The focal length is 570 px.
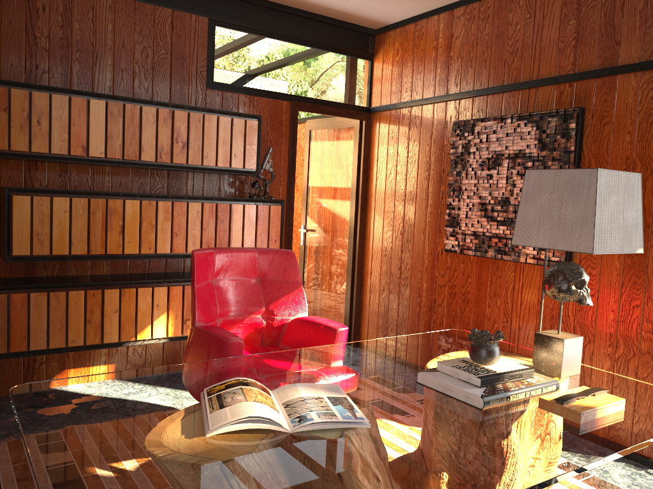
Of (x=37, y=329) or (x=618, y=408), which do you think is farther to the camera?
(x=37, y=329)

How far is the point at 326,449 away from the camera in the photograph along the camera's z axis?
134cm

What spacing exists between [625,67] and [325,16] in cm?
219

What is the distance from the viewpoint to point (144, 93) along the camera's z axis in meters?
3.54

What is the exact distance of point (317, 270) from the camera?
4978 mm

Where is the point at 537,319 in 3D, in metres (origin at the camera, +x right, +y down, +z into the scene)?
(1.22, 0.44, 3.28)

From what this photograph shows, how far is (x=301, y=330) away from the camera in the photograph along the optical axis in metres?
2.72

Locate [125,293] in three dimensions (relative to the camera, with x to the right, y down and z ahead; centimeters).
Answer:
(-116, 29, 328)

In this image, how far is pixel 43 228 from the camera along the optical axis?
3.00 meters

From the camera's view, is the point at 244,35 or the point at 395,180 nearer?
the point at 244,35

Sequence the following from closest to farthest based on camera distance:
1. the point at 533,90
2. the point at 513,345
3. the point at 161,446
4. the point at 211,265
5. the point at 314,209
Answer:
1. the point at 161,446
2. the point at 513,345
3. the point at 211,265
4. the point at 533,90
5. the point at 314,209

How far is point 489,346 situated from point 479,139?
200 centimetres

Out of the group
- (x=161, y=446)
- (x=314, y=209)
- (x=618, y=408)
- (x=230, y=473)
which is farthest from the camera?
(x=314, y=209)

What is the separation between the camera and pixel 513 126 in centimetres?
333

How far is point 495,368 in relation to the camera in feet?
6.03

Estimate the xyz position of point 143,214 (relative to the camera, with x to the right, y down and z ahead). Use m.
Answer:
(-1.06, -0.17, 3.29)

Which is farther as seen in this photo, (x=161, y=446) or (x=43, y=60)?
(x=43, y=60)

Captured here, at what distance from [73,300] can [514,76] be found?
2869 millimetres

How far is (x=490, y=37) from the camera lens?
3.55 m

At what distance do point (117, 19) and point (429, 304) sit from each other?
2740 millimetres

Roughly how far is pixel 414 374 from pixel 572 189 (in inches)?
32.2

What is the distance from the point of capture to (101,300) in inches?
126

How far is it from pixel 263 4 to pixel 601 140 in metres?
2.37
